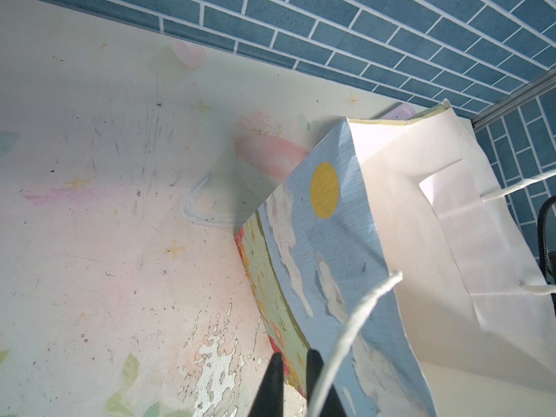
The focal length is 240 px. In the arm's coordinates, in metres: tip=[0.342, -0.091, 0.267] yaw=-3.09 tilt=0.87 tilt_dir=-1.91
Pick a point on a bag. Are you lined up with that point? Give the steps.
Bag: pixel (331, 248)
Spot straight below the gripper: (210, 322)
Gap right in the image ~ 0.042 m
Gap up in the image ~ 0.051 m
Image right, in the arm's axes = (cos(yaw), sin(yaw)) = (cos(-3.09), sin(-3.09)) = (-0.999, -0.052)
Image up, in the arm's axes = (-sin(yaw), cos(yaw)) = (0.052, -0.999)
Move = gap right * image right + gap up * image up = 0.042 * (-0.999, -0.052) + 0.051 * (0.052, -0.999) = (-0.039, -0.053) m
Target = tip + move = (0.342, -0.091) + (-0.039, -0.053) = (0.303, -0.144) m
Distance to move = sqrt((-0.039)**2 + (-0.053)**2) = 0.066 m
Lined up (within 0.02 m)? 0.066 >= 0.02, so no
